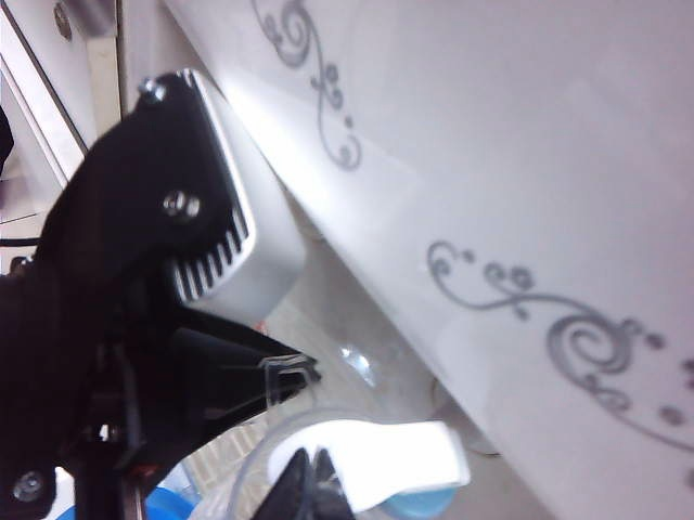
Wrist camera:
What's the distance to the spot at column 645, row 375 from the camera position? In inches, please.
The depth is 3.0 in.
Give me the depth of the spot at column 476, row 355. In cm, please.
Estimated at 10.0 cm.
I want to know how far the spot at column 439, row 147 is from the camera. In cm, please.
Roughly 8.8 cm.
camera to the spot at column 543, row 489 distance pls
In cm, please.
Roughly 10.2 cm from the viewpoint.
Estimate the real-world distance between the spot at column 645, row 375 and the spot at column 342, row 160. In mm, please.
70 mm
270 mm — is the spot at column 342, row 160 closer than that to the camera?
yes
